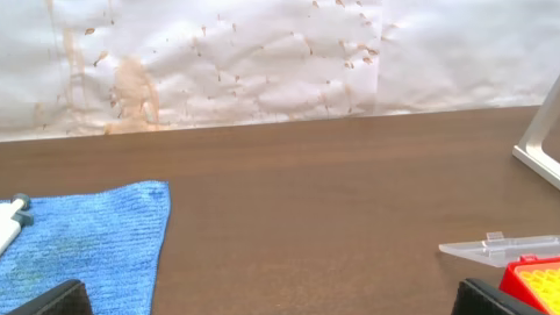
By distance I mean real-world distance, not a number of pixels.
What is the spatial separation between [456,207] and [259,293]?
9.69 inches

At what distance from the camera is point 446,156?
532 mm

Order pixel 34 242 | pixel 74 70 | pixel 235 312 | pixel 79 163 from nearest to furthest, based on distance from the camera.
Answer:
pixel 235 312 < pixel 34 242 < pixel 79 163 < pixel 74 70

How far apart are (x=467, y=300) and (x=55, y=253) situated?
14.69 inches

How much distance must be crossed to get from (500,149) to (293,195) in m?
0.32

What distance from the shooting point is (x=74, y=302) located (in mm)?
91

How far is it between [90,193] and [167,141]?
0.515 feet

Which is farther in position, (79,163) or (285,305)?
(79,163)

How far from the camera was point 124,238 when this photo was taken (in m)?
0.37

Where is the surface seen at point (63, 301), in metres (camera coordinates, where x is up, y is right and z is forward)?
(-0.034, -0.052, 0.086)

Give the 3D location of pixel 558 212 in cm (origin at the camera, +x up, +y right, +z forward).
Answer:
(-6.0, 30.2, 41.9)

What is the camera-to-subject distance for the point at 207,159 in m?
0.52

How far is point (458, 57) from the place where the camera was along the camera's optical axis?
64.5 cm

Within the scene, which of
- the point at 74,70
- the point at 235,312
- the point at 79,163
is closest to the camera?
the point at 235,312

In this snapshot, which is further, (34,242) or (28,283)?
(34,242)

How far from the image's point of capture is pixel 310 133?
0.60 meters

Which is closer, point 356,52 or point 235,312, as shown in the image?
point 235,312

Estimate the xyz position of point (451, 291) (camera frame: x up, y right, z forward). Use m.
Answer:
(-0.113, 0.144, 0.320)

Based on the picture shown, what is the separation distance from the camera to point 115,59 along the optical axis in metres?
0.56

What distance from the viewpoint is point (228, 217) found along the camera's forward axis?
40.6 cm

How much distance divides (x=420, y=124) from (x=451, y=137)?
5.7cm

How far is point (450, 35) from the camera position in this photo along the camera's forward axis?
2.055 feet

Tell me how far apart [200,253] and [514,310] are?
0.31 meters
